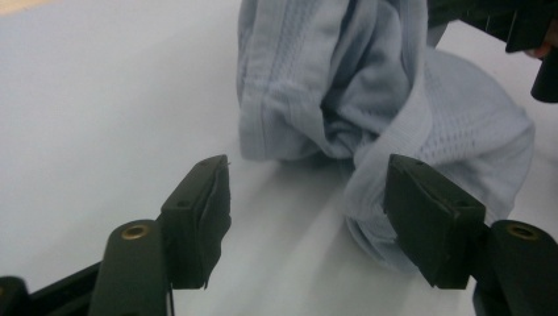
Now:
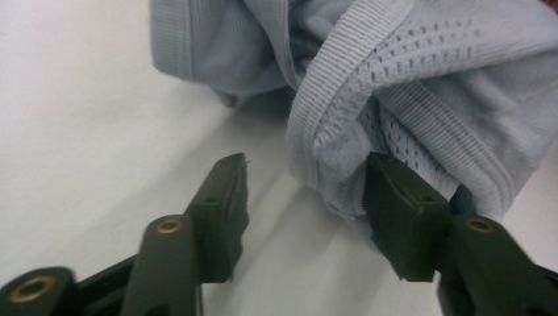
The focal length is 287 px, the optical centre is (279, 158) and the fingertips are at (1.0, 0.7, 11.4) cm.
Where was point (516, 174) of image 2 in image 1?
[499, 213]
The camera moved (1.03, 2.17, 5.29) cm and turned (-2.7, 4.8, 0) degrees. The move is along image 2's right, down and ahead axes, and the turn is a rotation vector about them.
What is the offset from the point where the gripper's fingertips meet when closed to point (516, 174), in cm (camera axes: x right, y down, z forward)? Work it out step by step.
Same point in image 1: (499, 213)
Lens distortion: small
With the camera's turn undone = (499, 213) rotated by (2.7, -4.8, 0) degrees = (462, 196)
Parallax in x = 462 - 516 = -54 px
Pixels from centre = 462 - 279 = 183 px
Depth = (focal length * move right - pixels from centre * move ahead) / parallax = (287 * 1.03 - 183 * 5.29) / (-54) = (295.61 - 968.07) / (-54) = -672.46 / (-54) = 12.5 cm
Right of the camera ~ 10.5 cm
Down from the camera ~ 0.7 cm
From the fingertips = (right, down, depth) - fingertips = (10.5, 0.7, 12.5) - (1.0, 0.7, 11.4) = (9.5, 0.0, 1.1) cm
If I closed now, would that point be between the fingertips? no
